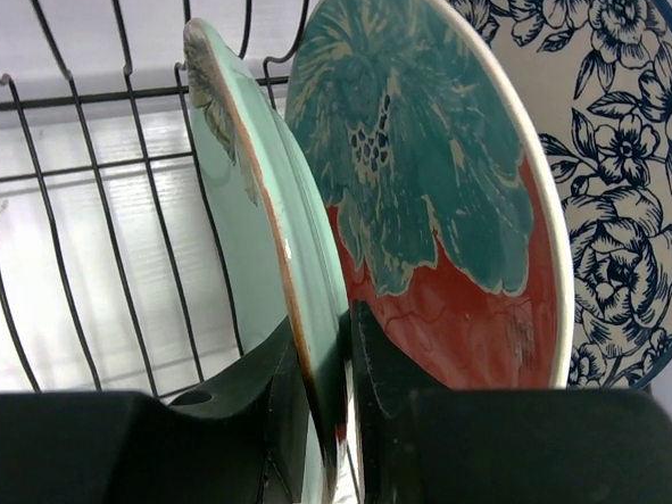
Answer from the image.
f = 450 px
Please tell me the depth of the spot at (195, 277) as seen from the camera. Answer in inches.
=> About 10.7 in
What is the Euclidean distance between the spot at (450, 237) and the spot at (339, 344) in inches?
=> About 2.9 in
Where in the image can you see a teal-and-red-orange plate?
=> (438, 204)
